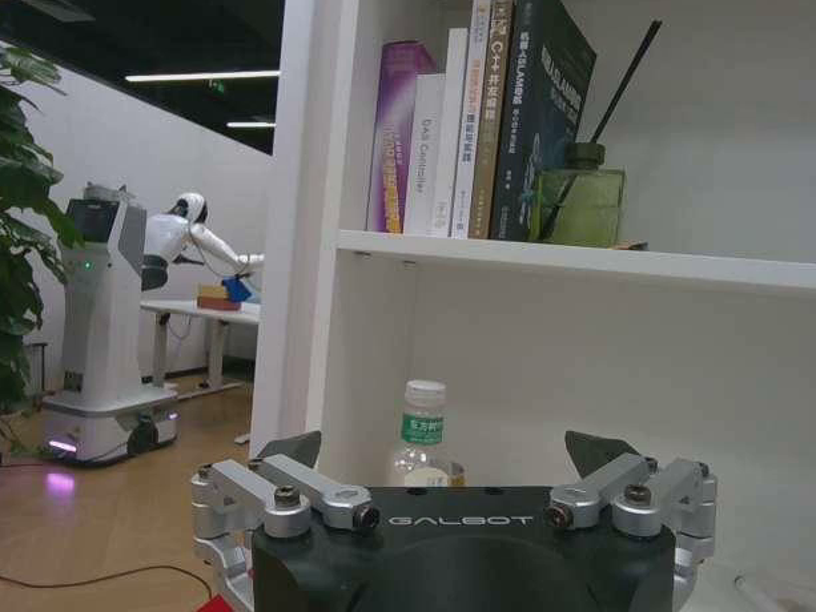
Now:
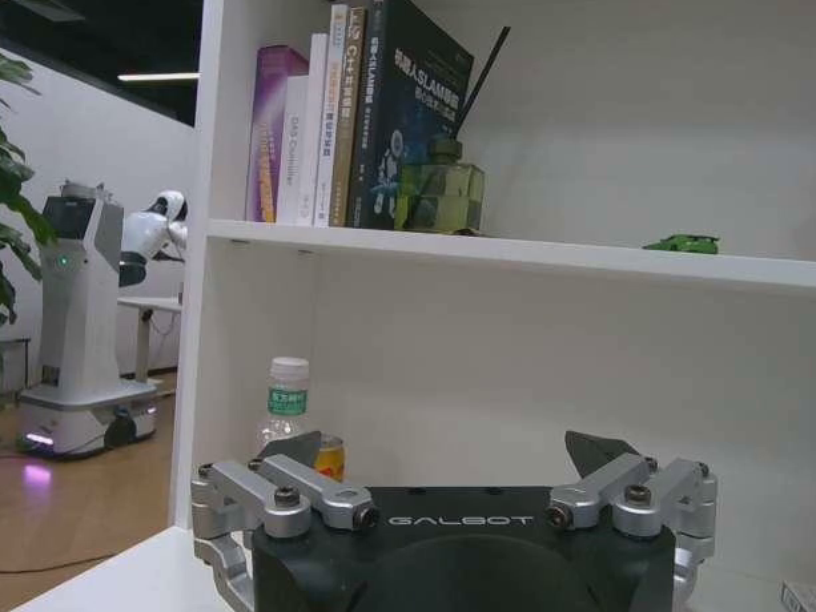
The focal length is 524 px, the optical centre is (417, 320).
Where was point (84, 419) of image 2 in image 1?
[108, 426]
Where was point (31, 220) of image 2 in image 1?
[56, 223]
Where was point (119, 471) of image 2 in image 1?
[143, 479]
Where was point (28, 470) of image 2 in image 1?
[51, 478]
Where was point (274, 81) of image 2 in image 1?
[402, 80]
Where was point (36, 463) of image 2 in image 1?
[59, 471]
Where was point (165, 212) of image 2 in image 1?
[186, 214]
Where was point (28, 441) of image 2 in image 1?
[53, 448]
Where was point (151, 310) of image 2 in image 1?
[168, 314]
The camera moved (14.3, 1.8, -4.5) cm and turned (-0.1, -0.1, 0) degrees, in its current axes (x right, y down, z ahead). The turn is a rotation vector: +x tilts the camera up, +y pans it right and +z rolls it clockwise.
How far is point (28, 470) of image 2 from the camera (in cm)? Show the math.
Match in image 1: (51, 478)
Lens distortion: small
Without the rotation = (51, 478) rotated by (0.1, 0.1, 0) degrees = (53, 477)
Parallax in x = 53 - 28 = 25 px
Pixels from centre = 53 - 417 = -364 px
Depth = (focal length * move right - pixels from centre * move ahead) / parallax = (524 * 14.3 - (-364) * (-4.5)) / 25 = (7493.2 - 1638) / 25 = 5855.2 / 25 = 234.2 cm
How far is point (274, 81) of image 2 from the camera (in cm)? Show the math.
Match in image 1: (402, 80)
Lens distortion: small
Without the rotation = (402, 80) rotated by (0.1, 0.1, 0) degrees = (403, 79)
Parallax in x = 403 - 274 = 129 px
Pixels from centre = 403 - 417 = -14 px
Depth = (focal length * move right - pixels from centre * move ahead) / parallax = (524 * 14.3 - (-14) * (-4.5)) / 129 = (7493.2 - 63) / 129 = 7430.2 / 129 = 57.6 cm
